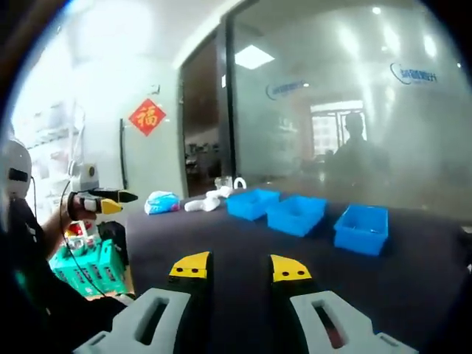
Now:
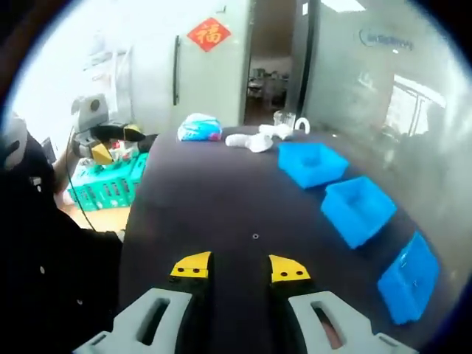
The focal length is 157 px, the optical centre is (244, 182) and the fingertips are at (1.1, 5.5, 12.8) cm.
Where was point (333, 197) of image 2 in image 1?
[274, 214]
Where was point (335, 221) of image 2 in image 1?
[282, 227]
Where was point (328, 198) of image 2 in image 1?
[270, 215]
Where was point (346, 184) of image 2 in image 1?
[283, 203]
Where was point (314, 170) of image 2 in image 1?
[255, 204]
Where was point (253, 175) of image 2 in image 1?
[213, 223]
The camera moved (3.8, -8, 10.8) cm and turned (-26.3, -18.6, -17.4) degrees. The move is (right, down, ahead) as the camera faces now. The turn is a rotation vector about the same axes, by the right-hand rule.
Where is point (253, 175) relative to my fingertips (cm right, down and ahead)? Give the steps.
In image 1: (213, 223)
Lens distortion: too large to triangulate
Estimated depth: about 35.0 cm
Right of the camera = (x - centre x) * depth / focal length = (253 - 244) * 35.0 / 157 = 2.0 cm
Down from the camera = (y - centre y) * depth / focal length = (175 - 182) * 35.0 / 157 = -1.6 cm
From the fingertips = (right, down, depth) - fingertips = (2.0, -1.6, 35.0) - (1.1, 5.5, 12.8) = (0.9, -7.1, 22.2) cm
Between the fingers? no
